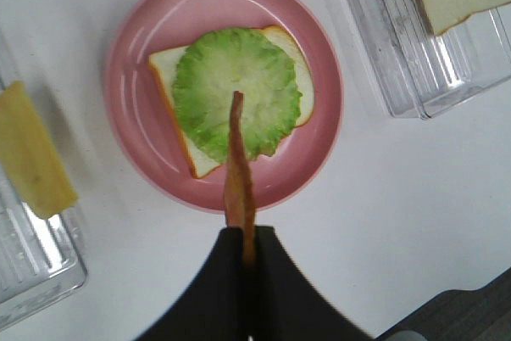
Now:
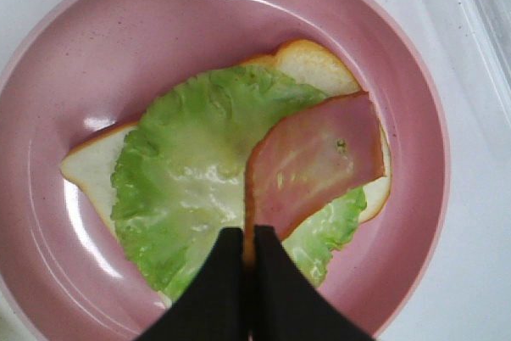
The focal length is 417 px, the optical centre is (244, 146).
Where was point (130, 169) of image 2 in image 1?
[185, 64]
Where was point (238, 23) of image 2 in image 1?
[244, 14]
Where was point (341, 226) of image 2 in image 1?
[287, 124]
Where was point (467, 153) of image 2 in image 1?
[355, 115]
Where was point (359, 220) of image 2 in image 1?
[296, 123]
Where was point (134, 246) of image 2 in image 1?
[179, 106]
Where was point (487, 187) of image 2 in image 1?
[365, 137]
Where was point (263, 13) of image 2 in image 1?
[257, 12]
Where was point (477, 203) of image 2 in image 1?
[360, 145]
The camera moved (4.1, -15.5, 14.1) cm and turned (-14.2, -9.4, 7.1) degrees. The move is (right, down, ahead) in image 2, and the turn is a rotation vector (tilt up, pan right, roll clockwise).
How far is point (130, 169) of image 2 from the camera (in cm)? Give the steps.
Same point in image 1: (185, 64)
Lens distortion: small
With the camera's turn undone = (185, 64) rotated by (14.2, 9.4, -7.1) degrees = (235, -45)
Shift in y = -45 - 169 = -214 px
Pixels from centre = -45 - 146 = -191 px
Depth = (focal length * move down - pixels from centre * move ahead) / shift = (417 * (-15.5) - (-191) * 14.1) / (-214) = (-6463.5 - (-2693.1)) / (-214) = -3770.4 / (-214) = 17.6 cm
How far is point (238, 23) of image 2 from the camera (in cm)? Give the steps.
Same point in image 1: (244, 14)
Lens distortion: small
With the camera's turn undone = (244, 14) rotated by (14.2, 9.4, -7.1) degrees = (292, -118)
Shift in y = -118 - 23 = -141 px
Pixels from centre = -118 - 146 = -264 px
Depth = (focal length * move down - pixels from centre * move ahead) / shift = (417 * (-15.5) - (-264) * 14.1) / (-141) = (-6463.5 - (-3722.4)) / (-141) = -2741.1 / (-141) = 19.4 cm
